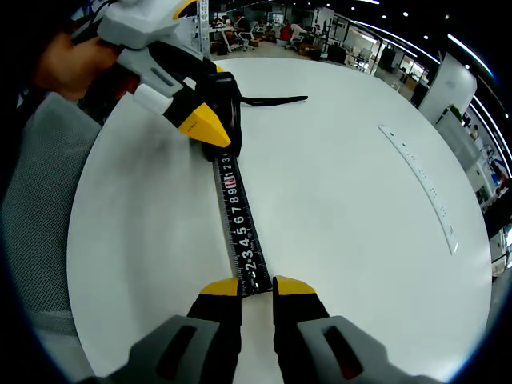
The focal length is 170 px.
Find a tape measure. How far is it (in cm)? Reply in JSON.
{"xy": [248, 260], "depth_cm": 12.0}
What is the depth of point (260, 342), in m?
0.098
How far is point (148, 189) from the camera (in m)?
0.160
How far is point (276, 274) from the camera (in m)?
0.128
